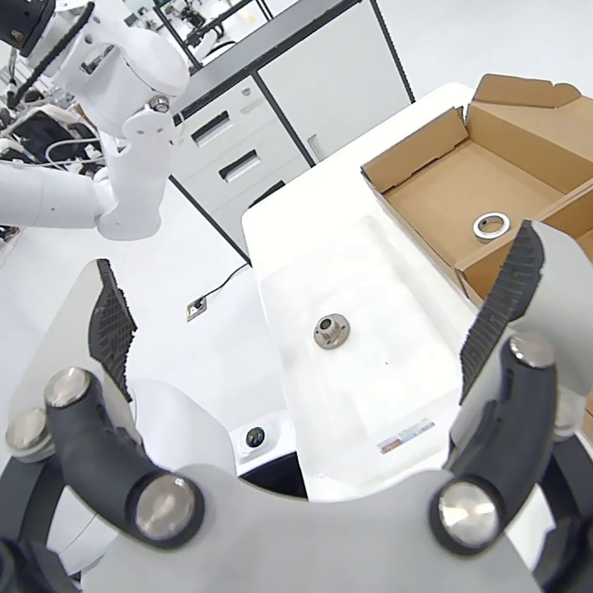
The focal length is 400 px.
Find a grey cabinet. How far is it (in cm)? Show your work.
Location: (300, 87)
Edge pixels: (186, 196), (382, 15)
Apparent span = sqrt((382 - 186)^2 + (196 - 15)^2) = 267 px
Physical span ≈ 68.9 cm
Depth = focal length * physical span / apparent span = 400 * 68.9 / 267 = 103.2 cm
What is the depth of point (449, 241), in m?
0.60
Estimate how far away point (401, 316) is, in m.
0.56
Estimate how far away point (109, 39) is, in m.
0.38
